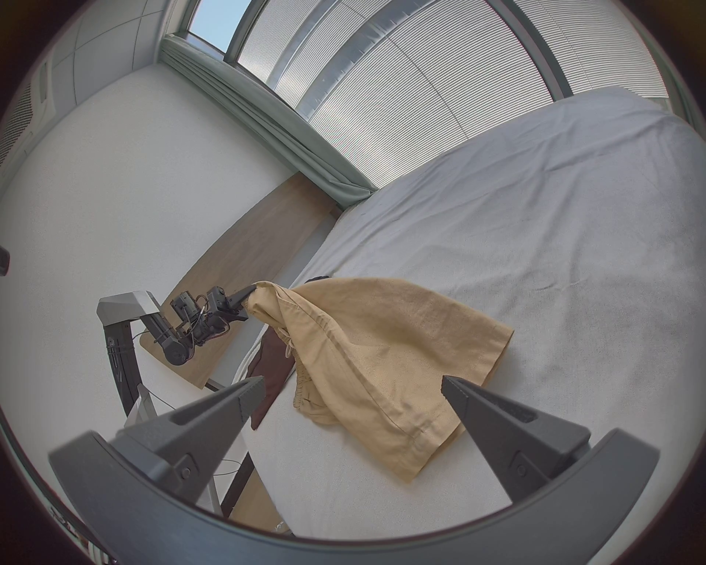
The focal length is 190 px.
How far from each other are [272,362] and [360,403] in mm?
411

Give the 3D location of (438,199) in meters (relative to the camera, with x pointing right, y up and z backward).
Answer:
(0.263, 0.254, -0.527)

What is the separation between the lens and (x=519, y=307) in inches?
7.48

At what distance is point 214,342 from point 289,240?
728 mm

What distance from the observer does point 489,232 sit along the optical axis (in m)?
0.302

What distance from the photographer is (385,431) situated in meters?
0.159

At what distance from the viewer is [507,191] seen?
325 millimetres

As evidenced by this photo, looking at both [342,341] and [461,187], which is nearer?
[342,341]

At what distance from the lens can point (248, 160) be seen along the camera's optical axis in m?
1.112

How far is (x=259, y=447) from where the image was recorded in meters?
0.344

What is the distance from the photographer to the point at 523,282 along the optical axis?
0.659 feet

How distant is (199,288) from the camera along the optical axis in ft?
2.612

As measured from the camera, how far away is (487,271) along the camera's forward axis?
0.259 meters

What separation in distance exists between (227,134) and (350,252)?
53.96 inches

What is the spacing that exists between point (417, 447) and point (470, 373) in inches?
3.46

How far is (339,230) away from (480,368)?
1.081 m

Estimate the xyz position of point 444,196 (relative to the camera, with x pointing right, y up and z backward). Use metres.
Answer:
(0.278, 0.260, -0.513)

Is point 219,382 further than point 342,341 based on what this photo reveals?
Yes

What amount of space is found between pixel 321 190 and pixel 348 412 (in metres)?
1.490

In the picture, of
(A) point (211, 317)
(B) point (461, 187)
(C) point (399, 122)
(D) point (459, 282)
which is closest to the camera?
(D) point (459, 282)

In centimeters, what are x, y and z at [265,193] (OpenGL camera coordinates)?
(-60.1, 60.8, -116.2)

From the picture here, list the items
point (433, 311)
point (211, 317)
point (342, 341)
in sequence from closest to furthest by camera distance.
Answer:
1. point (433, 311)
2. point (342, 341)
3. point (211, 317)

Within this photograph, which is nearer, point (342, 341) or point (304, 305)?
point (342, 341)
